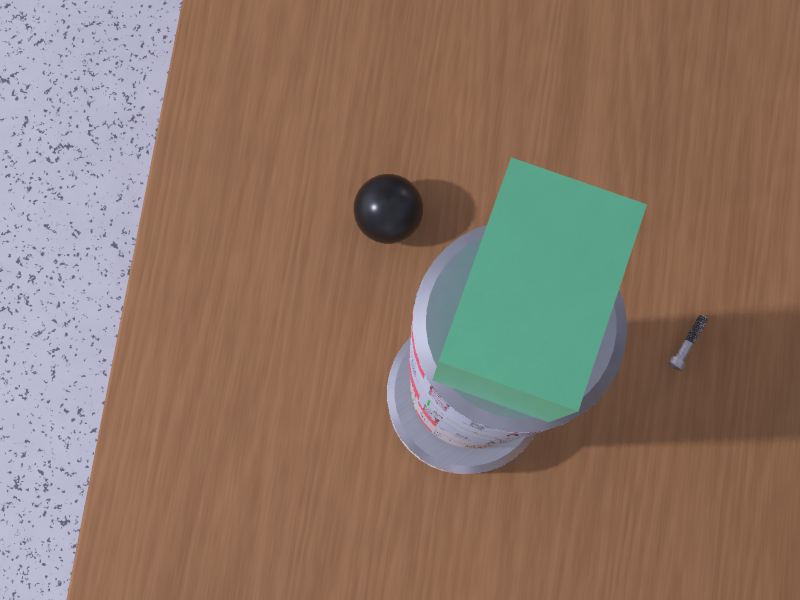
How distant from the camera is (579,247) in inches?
10.70

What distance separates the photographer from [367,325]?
605 mm

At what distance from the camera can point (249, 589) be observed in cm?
58.1

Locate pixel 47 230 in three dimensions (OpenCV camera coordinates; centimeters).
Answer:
(-48.5, -9.6, 146.5)

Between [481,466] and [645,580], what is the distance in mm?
115

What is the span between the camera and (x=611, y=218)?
0.27m

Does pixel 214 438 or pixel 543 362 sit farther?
pixel 214 438

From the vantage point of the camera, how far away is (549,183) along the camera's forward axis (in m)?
0.28

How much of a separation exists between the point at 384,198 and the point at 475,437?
8.46 inches

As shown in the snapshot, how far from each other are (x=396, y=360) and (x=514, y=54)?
20.1 cm

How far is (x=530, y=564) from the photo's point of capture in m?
0.58

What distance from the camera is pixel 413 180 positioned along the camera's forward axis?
24.36 inches

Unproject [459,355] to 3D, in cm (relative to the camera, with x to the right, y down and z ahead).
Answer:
(1.5, 1.4, 26.7)

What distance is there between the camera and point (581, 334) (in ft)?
0.88

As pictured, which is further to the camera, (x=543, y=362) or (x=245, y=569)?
(x=245, y=569)

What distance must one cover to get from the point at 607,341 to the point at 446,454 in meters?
0.25

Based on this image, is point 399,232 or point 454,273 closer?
point 454,273
